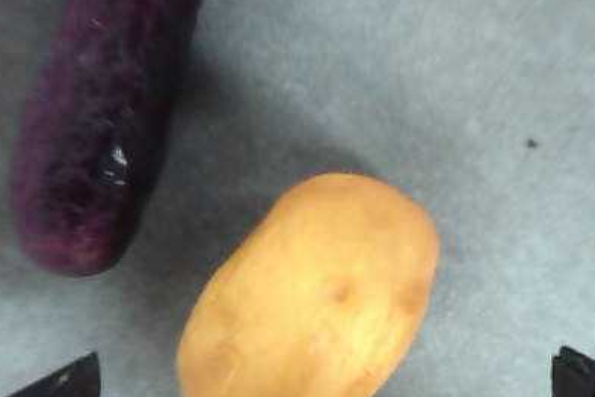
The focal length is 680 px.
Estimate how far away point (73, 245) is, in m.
0.205
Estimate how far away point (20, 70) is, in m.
0.245
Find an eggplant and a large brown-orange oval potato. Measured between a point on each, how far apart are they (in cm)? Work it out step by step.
Eggplant: pixel (89, 154), depth ≈ 20.4 cm
Large brown-orange oval potato: pixel (304, 323), depth ≈ 18.2 cm
Gap across the image ≈ 8.0 cm
Depth gap = 20.4 - 18.2 = 2.2 cm
Straight-line distance = sqrt(gap across the image^2 + depth gap^2) = sqrt(8.0^2 + 2.2^2) = 8.3 cm
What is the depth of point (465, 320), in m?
0.233
